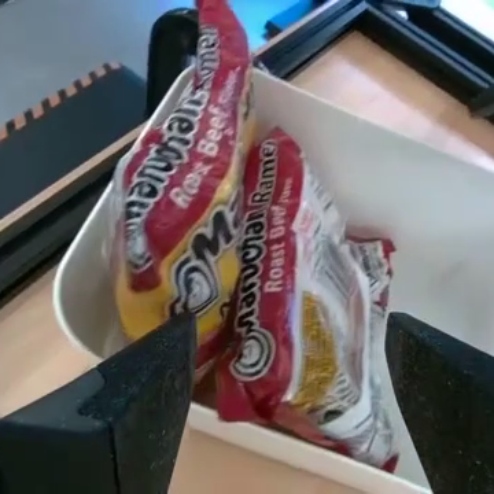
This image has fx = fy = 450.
<question>Quick one: the packet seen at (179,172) relative to the gripper fingertips, in centimeters, axes x right, y down, z forward?</question>
<answer>(-2.8, -4.0, 0.9)</answer>
